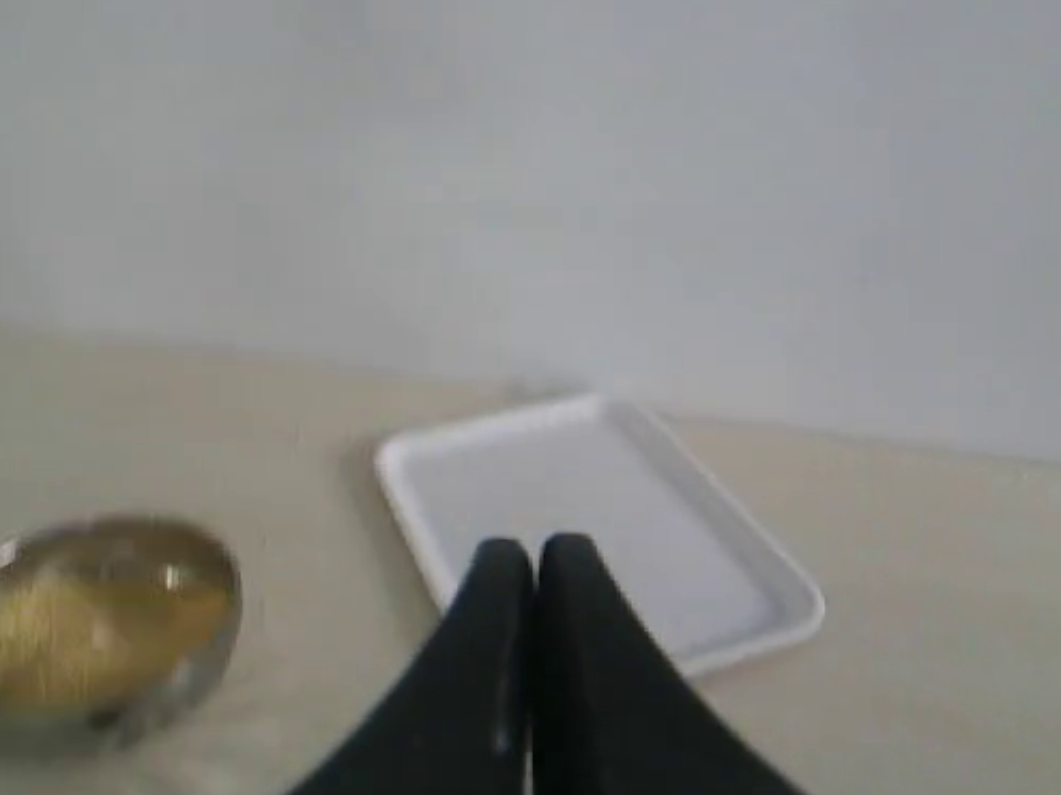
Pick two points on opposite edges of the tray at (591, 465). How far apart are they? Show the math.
Actual span ~ 27.7 cm
Opposite edges: (377, 460), (816, 582)
Span in the image = sqrt((816 - 377)**2 + (582 - 460)**2) = 456 px
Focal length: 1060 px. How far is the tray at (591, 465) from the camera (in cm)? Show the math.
Depth = focal length * actual span / span in the image = 1060 * 27.7 / 456 = 64.4 cm
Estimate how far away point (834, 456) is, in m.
0.701
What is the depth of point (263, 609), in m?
0.571
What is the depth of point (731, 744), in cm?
7.7
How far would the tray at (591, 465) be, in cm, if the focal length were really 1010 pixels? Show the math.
Depth = focal length * actual span / span in the image = 1010 * 27.7 / 456 = 61.4 cm
